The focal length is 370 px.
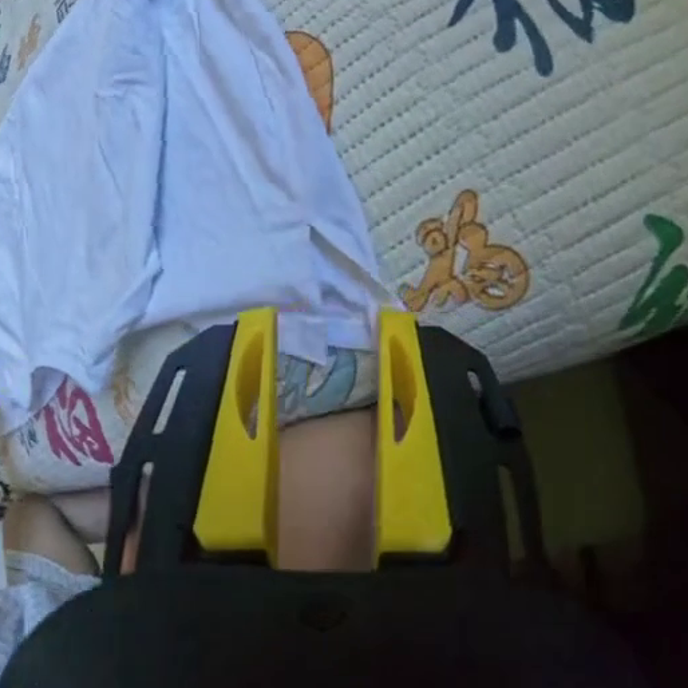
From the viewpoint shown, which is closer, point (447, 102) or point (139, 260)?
point (447, 102)

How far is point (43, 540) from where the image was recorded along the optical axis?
0.395m

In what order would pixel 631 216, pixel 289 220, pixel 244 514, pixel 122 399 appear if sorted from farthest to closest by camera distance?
pixel 122 399, pixel 289 220, pixel 631 216, pixel 244 514

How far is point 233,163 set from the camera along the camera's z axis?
0.593ft

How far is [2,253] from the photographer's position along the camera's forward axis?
0.882 feet

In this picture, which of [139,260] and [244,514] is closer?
[244,514]

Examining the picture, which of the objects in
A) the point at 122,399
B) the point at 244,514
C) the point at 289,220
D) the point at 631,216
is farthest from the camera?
the point at 122,399

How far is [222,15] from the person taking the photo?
6.31 inches

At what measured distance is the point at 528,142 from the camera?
0.435ft

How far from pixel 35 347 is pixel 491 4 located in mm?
398

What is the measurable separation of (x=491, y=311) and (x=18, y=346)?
1.287ft

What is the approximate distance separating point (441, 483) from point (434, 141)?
140 mm

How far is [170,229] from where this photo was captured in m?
0.203

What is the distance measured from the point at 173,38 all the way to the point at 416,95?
0.170 metres

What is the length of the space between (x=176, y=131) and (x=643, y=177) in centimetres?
24.7

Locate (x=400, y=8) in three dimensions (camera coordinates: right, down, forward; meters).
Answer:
(0.029, -0.159, 0.134)

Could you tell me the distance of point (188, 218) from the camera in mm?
198

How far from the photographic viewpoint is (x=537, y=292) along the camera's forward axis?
0.501 feet

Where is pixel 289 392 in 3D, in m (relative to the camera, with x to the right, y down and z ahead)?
(-0.030, 0.027, 0.206)

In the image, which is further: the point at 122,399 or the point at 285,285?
the point at 122,399

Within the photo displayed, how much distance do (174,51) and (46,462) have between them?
0.490m

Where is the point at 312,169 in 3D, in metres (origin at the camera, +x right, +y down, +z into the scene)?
(-0.015, -0.084, 0.168)

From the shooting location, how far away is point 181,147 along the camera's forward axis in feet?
0.624
